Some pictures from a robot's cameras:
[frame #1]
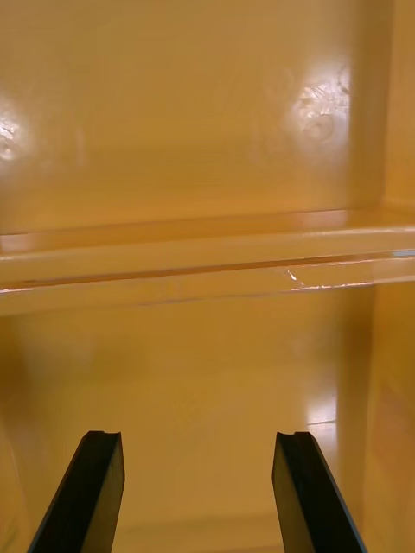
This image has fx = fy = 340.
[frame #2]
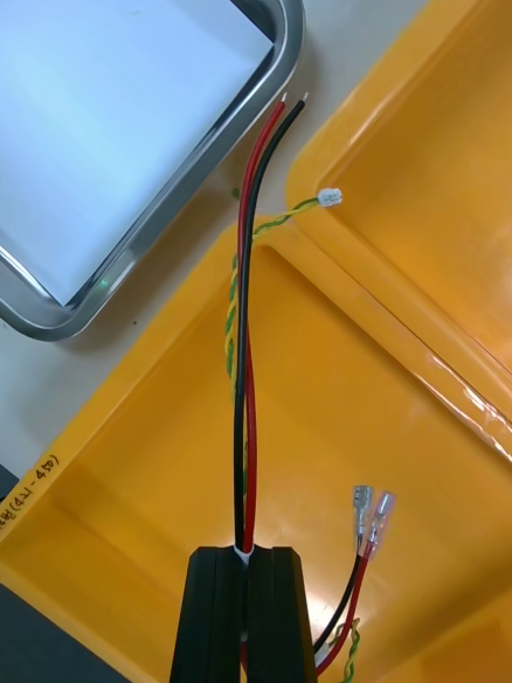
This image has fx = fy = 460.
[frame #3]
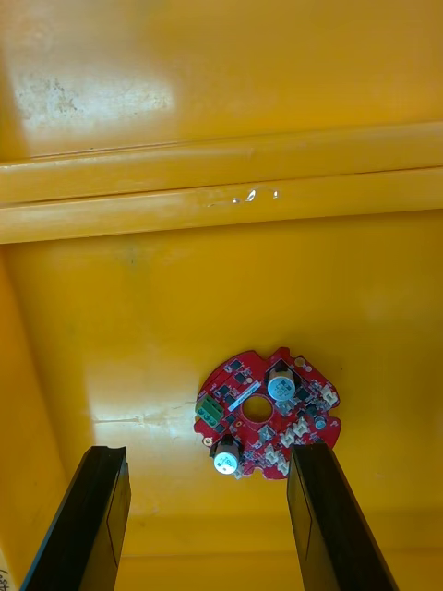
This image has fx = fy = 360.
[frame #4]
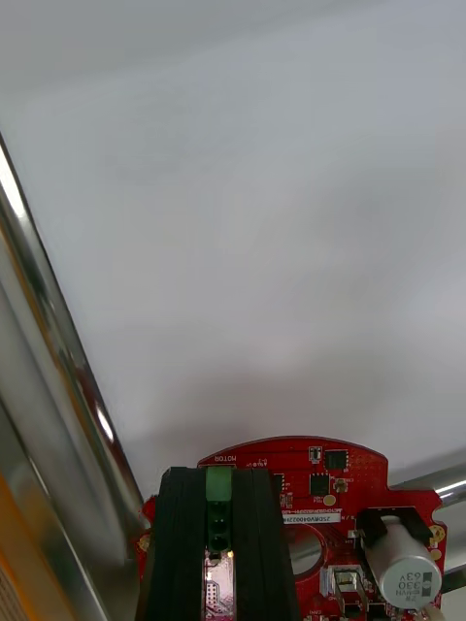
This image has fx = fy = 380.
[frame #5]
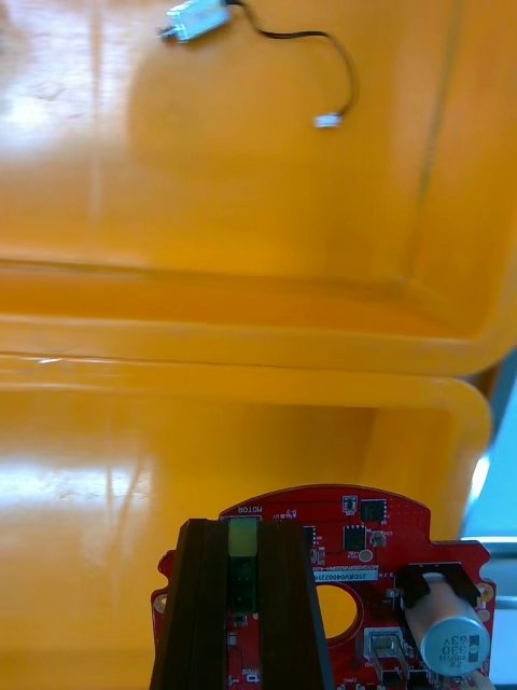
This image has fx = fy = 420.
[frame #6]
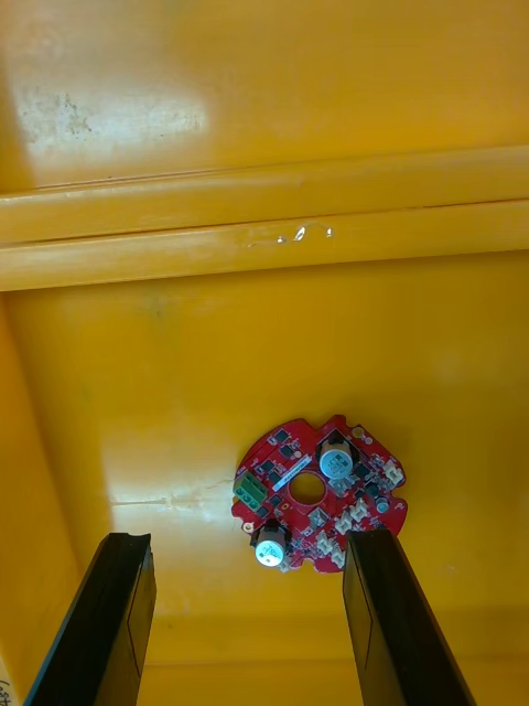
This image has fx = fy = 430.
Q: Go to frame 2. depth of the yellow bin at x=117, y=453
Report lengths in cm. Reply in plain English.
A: Maybe 35 centimeters.
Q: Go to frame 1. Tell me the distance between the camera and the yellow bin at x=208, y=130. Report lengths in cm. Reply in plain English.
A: Approximately 22 centimeters.
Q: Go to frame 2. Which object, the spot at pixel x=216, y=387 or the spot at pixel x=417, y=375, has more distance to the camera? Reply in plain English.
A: The spot at pixel x=216, y=387 is further.
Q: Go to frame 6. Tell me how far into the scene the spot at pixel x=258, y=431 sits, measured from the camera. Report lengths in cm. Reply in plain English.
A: It's roughly 23 centimeters from the lens.
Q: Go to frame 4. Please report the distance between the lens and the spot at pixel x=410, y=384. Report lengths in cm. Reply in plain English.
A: Roughly 16 centimeters from the viewpoint.
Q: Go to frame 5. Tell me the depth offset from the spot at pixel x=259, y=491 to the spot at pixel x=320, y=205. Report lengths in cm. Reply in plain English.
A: Around -5 centimeters, I think.
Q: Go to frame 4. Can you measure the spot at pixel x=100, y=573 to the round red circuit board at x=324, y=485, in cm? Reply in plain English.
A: Close to 9 centimeters.
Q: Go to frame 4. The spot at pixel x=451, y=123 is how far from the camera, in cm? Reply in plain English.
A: 13 centimeters.
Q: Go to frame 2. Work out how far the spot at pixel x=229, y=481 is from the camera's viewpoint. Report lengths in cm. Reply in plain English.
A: That's 34 centimeters.
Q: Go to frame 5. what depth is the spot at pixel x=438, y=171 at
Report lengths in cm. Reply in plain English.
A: 19 centimeters or so.
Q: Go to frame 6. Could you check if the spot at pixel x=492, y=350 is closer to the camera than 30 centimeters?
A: yep
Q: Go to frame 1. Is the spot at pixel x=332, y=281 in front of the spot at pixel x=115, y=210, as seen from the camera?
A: yep
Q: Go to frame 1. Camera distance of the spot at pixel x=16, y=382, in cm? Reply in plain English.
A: About 26 centimeters.
